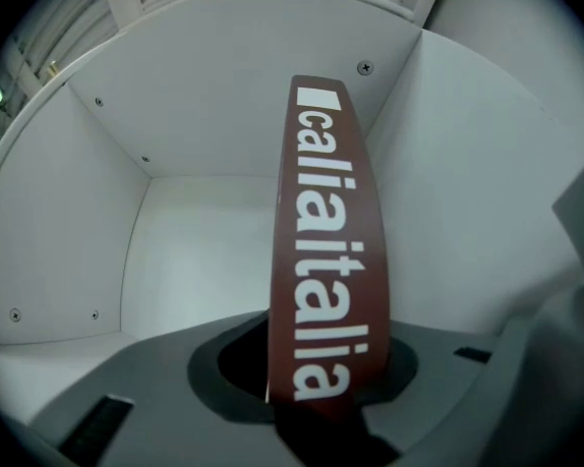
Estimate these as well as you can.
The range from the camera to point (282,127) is 6.1 inches.
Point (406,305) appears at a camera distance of 3.5 inches.
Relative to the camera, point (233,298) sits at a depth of 7.6 inches.
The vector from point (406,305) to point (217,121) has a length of 10.0 inches.
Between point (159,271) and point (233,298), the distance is 5.1 inches.
